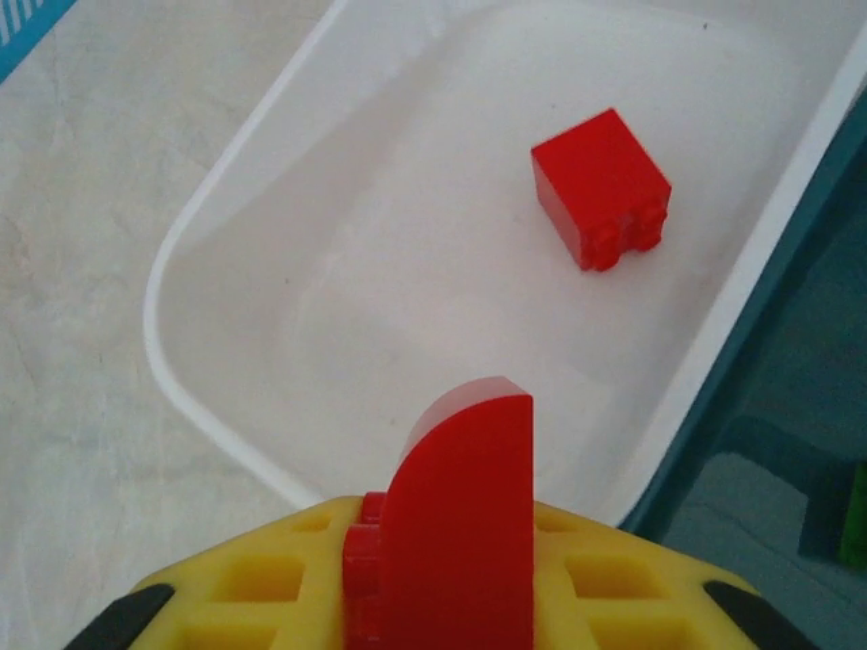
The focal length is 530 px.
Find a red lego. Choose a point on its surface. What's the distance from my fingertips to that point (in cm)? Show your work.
Where the fingertips would meet: at (435, 527), depth ~ 9.3 cm
Red lego: at (603, 192), depth ~ 17.6 cm
Forward = object depth - fingertip depth = 17.6 - 9.3 = 8.3 cm
Right of the fingertips ~ 5.7 cm
Down from the fingertips ~ -7.9 cm
Total distance = sqrt(forward**2 + right**2 + down**2) = sqrt(8.3**2 + 5.7**2 + (-7.9)**2) = 12.8 cm
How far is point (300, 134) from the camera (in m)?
0.213
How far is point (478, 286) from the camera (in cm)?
21.0
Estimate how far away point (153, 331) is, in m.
0.165
